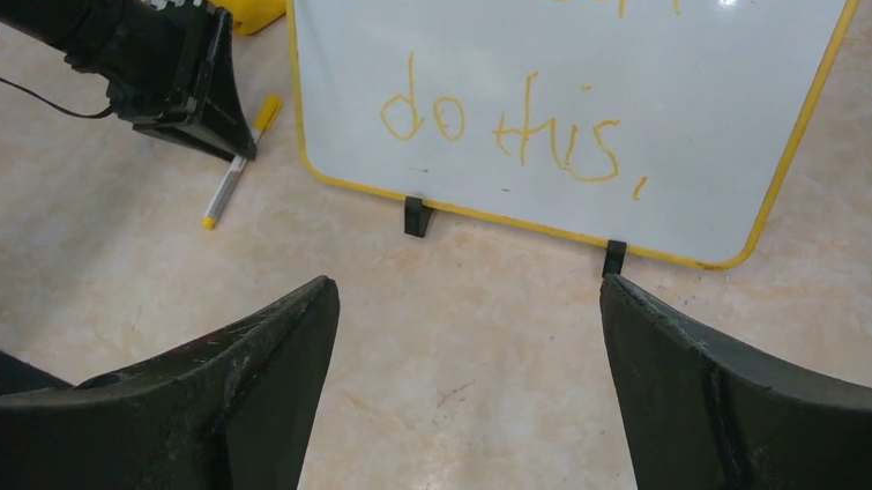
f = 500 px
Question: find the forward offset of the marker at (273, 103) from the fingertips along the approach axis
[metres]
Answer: 0.31m.

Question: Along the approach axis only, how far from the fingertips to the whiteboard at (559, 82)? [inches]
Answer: 8in more.

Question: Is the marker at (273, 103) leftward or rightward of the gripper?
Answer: Left, judging by the image.

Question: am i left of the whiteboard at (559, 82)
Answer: Yes.

